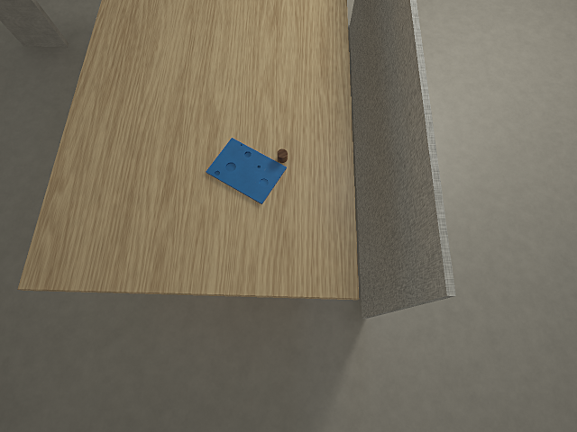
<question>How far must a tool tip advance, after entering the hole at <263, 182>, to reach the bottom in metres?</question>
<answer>0.003</answer>
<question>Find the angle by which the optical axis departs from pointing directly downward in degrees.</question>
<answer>20</answer>
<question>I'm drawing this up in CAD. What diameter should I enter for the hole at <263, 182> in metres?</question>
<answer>0.029</answer>
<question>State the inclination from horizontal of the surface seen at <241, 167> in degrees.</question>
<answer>1</answer>
